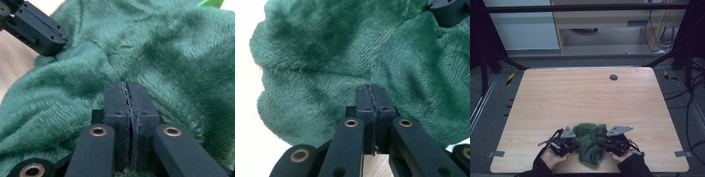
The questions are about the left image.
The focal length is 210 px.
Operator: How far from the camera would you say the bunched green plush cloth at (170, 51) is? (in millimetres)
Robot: 126 mm
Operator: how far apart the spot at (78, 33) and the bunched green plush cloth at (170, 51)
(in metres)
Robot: 0.073 m
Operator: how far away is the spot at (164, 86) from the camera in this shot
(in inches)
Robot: 4.9 in
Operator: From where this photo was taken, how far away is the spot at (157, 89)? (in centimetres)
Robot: 12.3 cm
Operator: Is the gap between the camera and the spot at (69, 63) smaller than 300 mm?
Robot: Yes
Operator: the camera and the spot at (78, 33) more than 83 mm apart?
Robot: Yes
